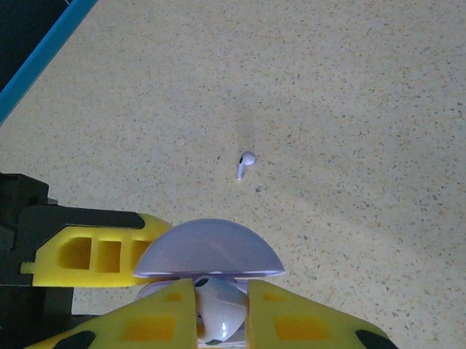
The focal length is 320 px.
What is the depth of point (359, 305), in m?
0.277
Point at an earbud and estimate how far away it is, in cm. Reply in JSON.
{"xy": [221, 302], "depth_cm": 8.0}
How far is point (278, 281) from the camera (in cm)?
30.6
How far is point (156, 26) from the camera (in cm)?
51.1
